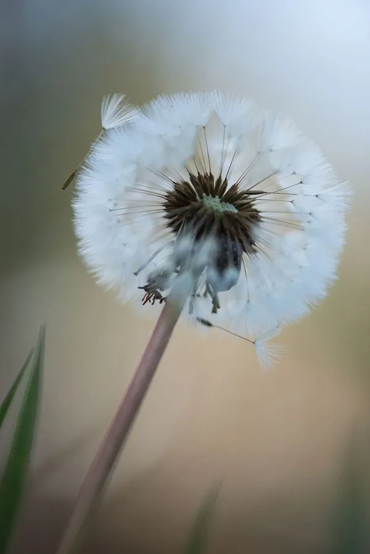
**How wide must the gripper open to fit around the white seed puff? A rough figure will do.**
Measured across, the white seed puff comes to 4 centimetres.

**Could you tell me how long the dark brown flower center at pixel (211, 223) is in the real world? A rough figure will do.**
Tip to tip, the dark brown flower center at pixel (211, 223) measures about 2 centimetres.

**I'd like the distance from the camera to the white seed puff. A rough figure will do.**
In this image, the depth of the white seed puff is roughly 10 centimetres.

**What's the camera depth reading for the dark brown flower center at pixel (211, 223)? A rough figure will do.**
The estimated depth of the dark brown flower center at pixel (211, 223) from the camera is 10 centimetres.

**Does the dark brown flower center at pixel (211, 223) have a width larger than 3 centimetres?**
no

